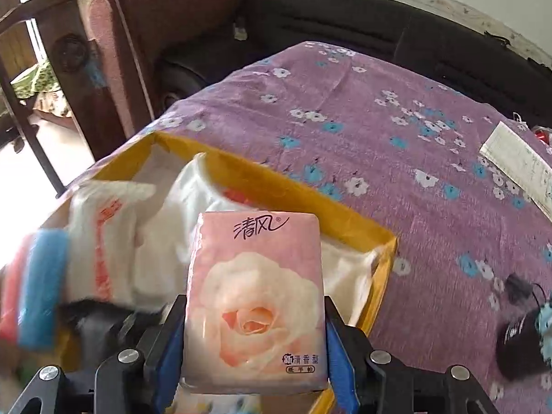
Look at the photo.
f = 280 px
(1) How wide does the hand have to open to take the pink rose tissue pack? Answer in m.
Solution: 0.052
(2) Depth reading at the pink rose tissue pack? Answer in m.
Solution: 0.101
